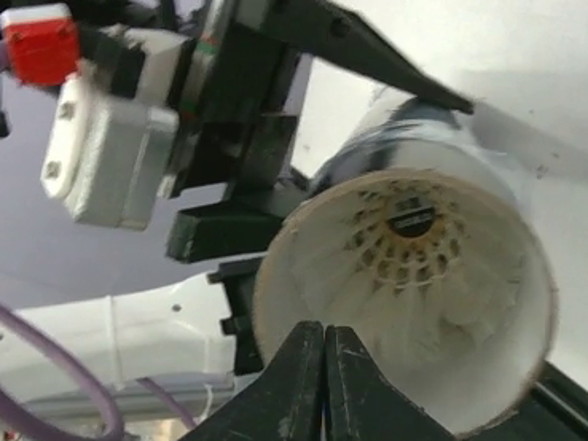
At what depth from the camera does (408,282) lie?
19.1 centimetres

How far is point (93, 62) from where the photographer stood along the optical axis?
216mm

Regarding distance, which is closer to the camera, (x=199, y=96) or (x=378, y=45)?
(x=199, y=96)

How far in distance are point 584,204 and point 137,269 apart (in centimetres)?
55.1

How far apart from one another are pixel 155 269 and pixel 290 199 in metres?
0.52

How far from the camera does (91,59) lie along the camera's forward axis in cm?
21.5

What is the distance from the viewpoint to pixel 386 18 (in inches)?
24.81

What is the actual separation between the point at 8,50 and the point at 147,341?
320 millimetres

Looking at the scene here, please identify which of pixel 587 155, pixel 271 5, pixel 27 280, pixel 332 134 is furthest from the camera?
pixel 27 280

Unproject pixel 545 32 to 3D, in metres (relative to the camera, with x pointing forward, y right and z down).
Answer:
(0.452, 0.167, -0.124)

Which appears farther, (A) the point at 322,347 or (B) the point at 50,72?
(B) the point at 50,72

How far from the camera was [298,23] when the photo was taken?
0.27 m

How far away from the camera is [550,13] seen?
0.45 m

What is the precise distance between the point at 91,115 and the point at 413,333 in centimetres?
11.6

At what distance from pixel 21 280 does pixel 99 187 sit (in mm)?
625

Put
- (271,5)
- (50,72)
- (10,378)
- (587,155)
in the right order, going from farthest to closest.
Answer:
(10,378) → (587,155) → (271,5) → (50,72)

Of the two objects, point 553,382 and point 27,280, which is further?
point 27,280

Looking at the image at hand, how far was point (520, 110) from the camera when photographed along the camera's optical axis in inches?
18.36

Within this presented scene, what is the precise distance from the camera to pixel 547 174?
43.9cm

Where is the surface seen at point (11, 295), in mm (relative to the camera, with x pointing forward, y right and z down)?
(793, -316, 85)

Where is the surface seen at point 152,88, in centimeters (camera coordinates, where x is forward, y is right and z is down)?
(25.2, -5.0, -4.7)

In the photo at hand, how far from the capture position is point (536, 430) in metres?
0.43

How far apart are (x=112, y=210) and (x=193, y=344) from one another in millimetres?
290
